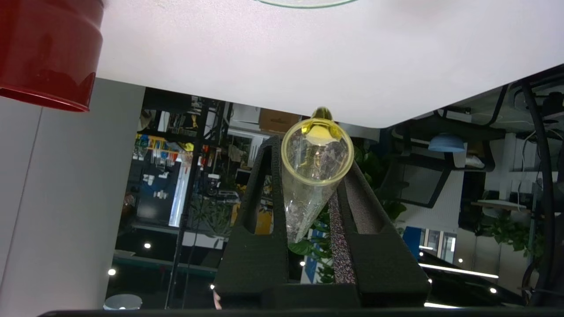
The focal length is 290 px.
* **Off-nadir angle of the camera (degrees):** 87 deg
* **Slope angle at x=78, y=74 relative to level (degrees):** 86 deg
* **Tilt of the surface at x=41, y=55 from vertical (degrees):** 5 deg
